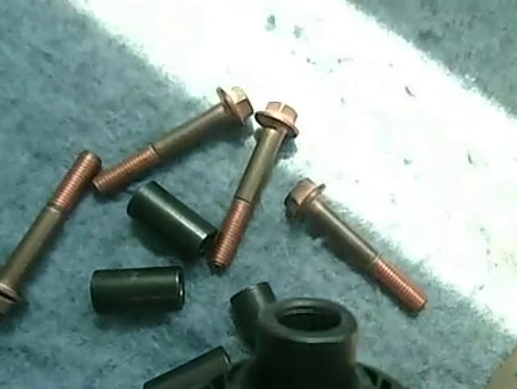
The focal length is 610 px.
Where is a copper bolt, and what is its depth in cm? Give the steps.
Location: (232, 109)
Edges: (95, 178), (247, 97)
Size in pixels = √((247 − 95)² + (178 − 97)²) = 172 px
Actual size ≈ 7.2 cm
Depth = focal length × actual size ÷ size in pixels = 610 × 7.2 ÷ 172 = 25.5 cm
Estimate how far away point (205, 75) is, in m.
0.276
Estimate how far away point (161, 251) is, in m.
0.259
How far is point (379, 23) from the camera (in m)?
0.292
